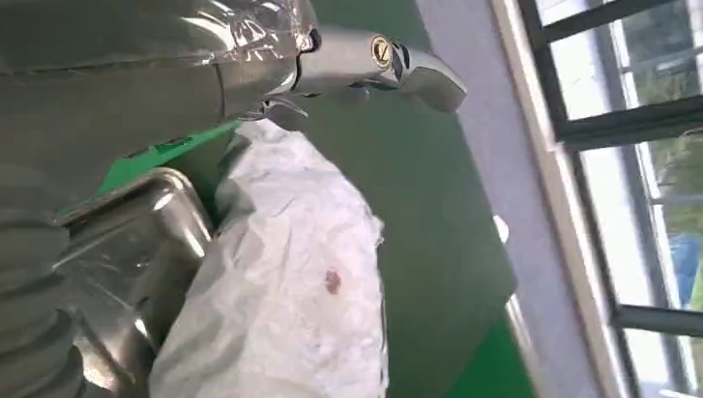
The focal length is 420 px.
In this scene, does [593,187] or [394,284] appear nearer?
[394,284]

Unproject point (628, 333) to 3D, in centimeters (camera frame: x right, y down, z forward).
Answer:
(186.0, 90.9, 272.7)

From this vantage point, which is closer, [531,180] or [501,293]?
[501,293]

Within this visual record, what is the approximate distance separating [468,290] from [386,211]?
20.2 cm

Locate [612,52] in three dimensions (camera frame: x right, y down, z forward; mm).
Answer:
(1382, -775, 2181)

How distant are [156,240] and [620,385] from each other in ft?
10.643

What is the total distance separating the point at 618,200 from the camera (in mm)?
2542

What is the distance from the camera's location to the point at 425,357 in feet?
1.690

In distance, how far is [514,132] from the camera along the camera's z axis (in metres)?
2.198

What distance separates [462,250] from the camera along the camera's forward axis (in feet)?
1.950

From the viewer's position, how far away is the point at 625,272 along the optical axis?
8.683 ft

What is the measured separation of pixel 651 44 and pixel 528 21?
0.604 meters

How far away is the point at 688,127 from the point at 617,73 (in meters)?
0.435

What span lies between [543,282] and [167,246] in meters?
2.373

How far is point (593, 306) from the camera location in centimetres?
252.3

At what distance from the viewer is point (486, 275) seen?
0.626 metres

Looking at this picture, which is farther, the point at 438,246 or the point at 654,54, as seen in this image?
the point at 654,54

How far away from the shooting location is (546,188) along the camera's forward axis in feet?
7.897

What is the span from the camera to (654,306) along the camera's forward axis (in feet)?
8.590

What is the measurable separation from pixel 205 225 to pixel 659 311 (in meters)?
3.168

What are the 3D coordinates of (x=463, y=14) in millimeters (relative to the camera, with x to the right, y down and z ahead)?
(528, -871, 1956)
